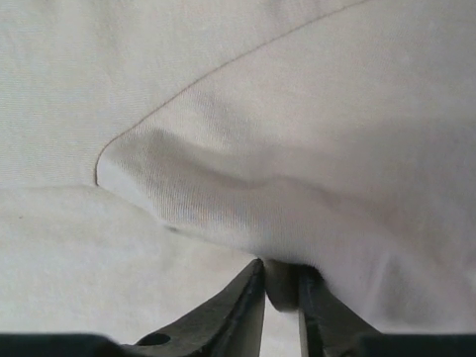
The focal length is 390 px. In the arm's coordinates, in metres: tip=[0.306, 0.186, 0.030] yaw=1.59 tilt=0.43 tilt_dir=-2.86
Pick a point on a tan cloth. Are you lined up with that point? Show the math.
Tan cloth: pixel (398, 139)
Spot straight below the gripper: (281, 269)
Error right in the picture ≈ 0.041 m
Error up in the picture ≈ 0.046 m
Picture right, in the arm's axes = (cos(yaw), sin(yaw)) = (cos(1.59), sin(1.59)) = (-0.019, 1.000)
Picture up, in the arm's axes = (-sin(yaw), cos(yaw)) = (-1.000, -0.019)
Move = error right × picture right + error up × picture up = 0.041 × (-0.019, 1.000) + 0.046 × (-1.000, -0.019) = (-0.047, 0.040) m
Target = tip + move = (0.306, 0.186) + (-0.047, 0.040) = (0.259, 0.226) m
Length of the move = √((-0.047)² + 0.040²) = 0.062 m
Lined up (within 0.02 m)? 0.062 ≥ 0.02, so no
